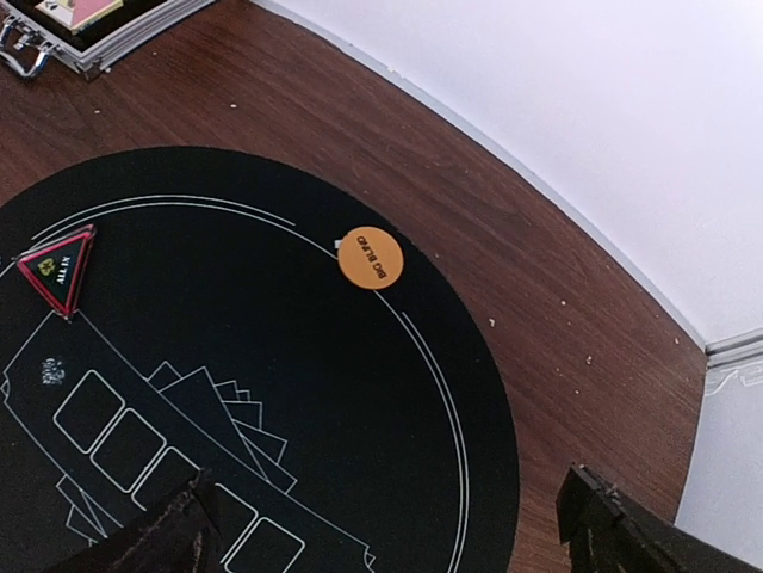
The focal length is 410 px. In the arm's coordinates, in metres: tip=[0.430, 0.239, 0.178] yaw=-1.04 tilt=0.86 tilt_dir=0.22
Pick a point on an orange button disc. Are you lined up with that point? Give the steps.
Orange button disc: at (371, 256)
Where the gripper would land if lowered vertically: (308, 465)
Gap right in the image ≈ 0.039 m
Gap up in the image ≈ 0.145 m
Image right, in the arm's axes = (cos(yaw), sin(yaw)) = (cos(-1.04), sin(-1.04)) = (0.506, -0.862)
Image up, in the arm's axes = (-sin(yaw), cos(yaw)) = (0.862, 0.506)
Move = gap right × image right + gap up × image up = 0.039 × (0.506, -0.862) + 0.145 × (0.862, 0.506) = (0.145, 0.040) m
New position = tip + move = (0.430, 0.239) + (0.145, 0.040) = (0.575, 0.279) m
Length of the move = √(0.145² + 0.040²) = 0.150 m
Lined up (within 0.02 m)? 0.150 ≥ 0.02, so no
